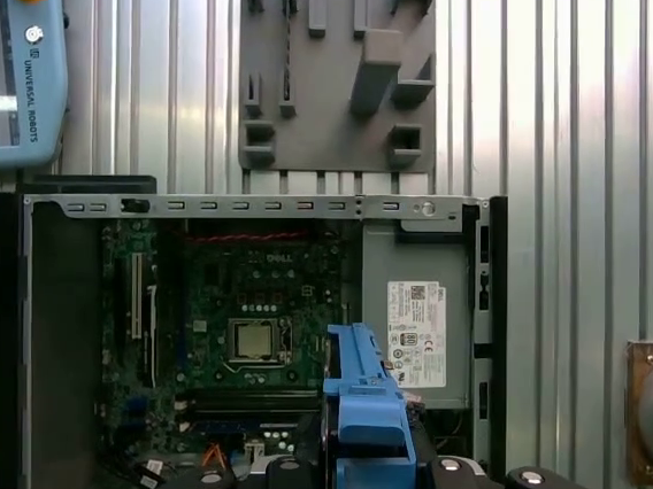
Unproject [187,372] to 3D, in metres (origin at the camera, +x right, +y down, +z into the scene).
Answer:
(-0.142, 0.131, 0.464)

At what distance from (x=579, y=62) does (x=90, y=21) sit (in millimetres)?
531

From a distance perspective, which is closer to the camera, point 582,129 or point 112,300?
point 112,300

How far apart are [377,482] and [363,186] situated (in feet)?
1.283

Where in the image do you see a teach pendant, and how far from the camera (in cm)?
[13,67], 44.6 cm

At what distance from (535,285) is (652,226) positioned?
14.9cm

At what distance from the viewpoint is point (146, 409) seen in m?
0.459

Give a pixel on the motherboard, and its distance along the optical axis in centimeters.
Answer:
(253, 319), 46.4 centimeters

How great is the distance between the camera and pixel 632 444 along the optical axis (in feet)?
1.587

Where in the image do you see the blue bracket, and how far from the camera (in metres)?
[368,400], 0.132 metres

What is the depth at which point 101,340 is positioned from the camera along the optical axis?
0.462 m

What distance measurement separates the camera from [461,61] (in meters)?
0.494

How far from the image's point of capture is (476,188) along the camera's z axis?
1.608ft

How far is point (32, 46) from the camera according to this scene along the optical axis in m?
0.442

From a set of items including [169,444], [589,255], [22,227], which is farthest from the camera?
[589,255]

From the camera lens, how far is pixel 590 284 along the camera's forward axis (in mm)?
491

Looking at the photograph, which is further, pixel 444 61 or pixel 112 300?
pixel 444 61

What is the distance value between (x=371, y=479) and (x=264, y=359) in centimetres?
35.9

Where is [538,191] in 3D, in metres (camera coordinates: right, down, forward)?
(0.232, -0.058, 0.492)

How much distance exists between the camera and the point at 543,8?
49.8 centimetres
